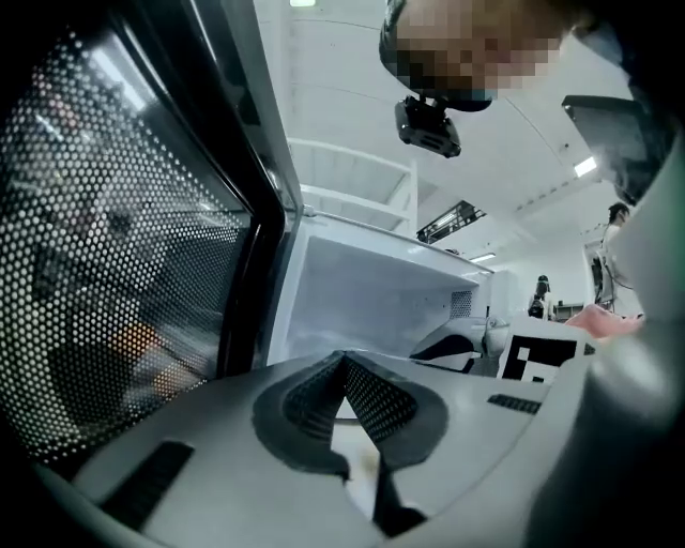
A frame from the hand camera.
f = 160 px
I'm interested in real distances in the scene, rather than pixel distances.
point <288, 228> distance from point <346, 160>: 1246mm
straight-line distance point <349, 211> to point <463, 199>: 2069mm
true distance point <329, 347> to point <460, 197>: 2655mm
